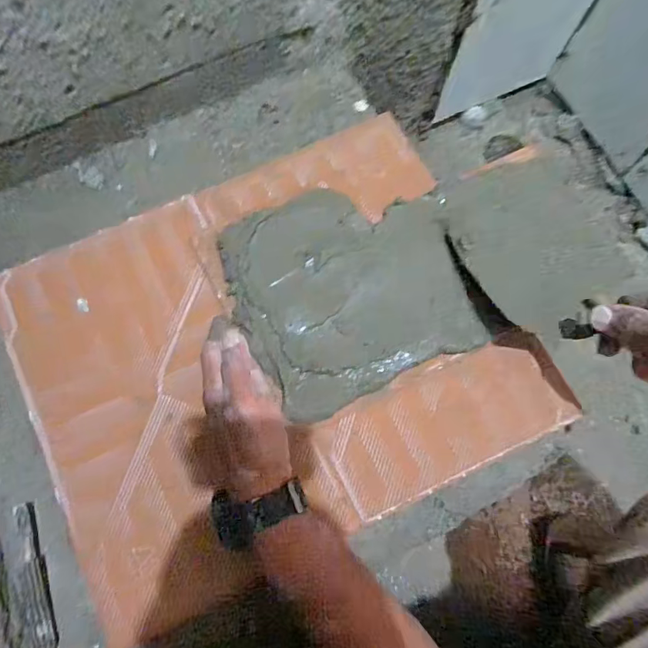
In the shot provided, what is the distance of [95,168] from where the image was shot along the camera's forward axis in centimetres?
56.1

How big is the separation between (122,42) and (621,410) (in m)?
0.836

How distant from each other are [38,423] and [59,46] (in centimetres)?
37.8

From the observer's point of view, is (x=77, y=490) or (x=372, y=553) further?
(x=372, y=553)

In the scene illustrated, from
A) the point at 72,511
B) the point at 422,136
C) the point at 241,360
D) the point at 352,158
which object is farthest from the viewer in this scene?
the point at 422,136

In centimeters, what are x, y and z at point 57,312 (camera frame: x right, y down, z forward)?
(-27.6, -1.0, 43.2)

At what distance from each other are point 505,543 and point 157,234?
2.038 feet

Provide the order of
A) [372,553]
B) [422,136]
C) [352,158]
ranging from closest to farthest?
[372,553] → [352,158] → [422,136]

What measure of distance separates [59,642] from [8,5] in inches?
22.97

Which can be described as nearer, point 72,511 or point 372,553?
point 72,511

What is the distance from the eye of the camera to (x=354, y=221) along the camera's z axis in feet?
1.613

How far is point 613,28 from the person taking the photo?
780 millimetres

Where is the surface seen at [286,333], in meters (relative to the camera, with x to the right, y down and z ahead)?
(-0.039, 0.013, 0.433)

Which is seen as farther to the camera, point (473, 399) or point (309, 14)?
point (309, 14)

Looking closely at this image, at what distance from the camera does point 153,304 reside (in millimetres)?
450

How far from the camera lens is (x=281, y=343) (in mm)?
427

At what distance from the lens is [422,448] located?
0.431 meters

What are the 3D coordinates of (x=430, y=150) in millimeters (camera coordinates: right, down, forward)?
(193, -318, 908)

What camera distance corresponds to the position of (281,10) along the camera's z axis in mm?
550

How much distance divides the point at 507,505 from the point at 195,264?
55.9 centimetres

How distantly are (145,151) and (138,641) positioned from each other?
1.843 ft

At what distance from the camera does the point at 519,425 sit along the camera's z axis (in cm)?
44.8

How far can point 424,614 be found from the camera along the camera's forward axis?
0.582 meters
